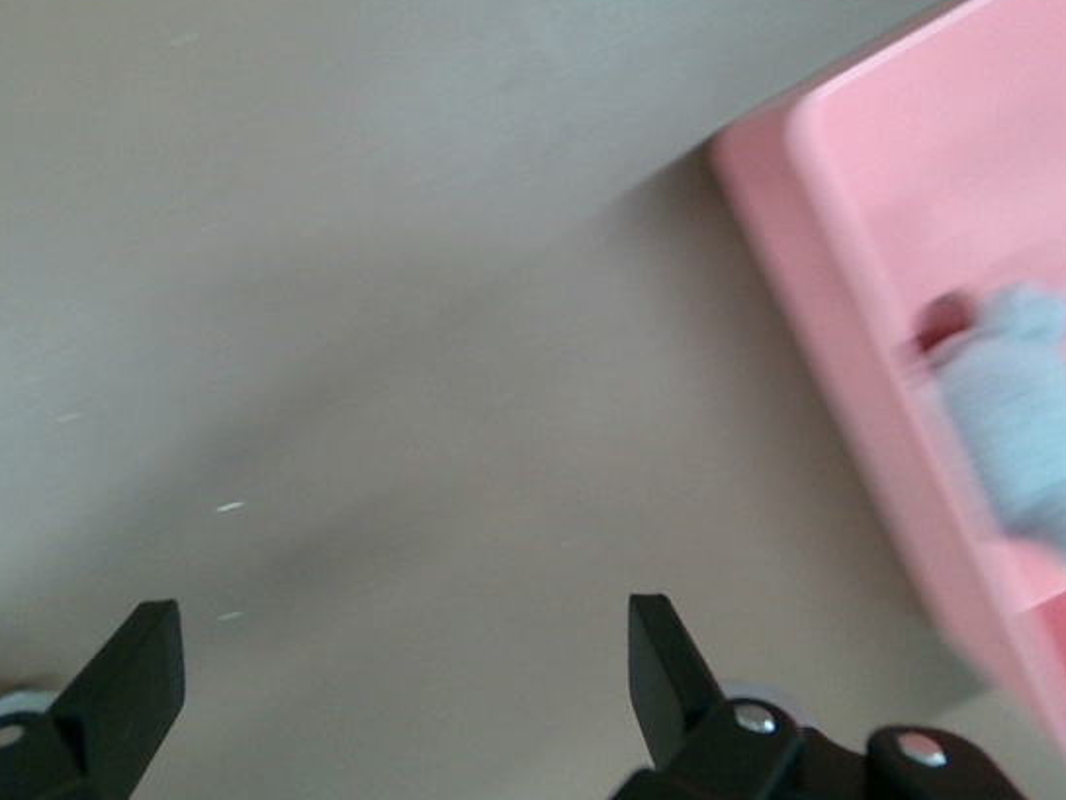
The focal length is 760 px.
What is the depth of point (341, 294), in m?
0.348
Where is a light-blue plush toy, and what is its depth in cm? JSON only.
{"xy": [1006, 374], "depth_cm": 31.4}
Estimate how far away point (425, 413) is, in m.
0.361
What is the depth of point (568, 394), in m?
0.361
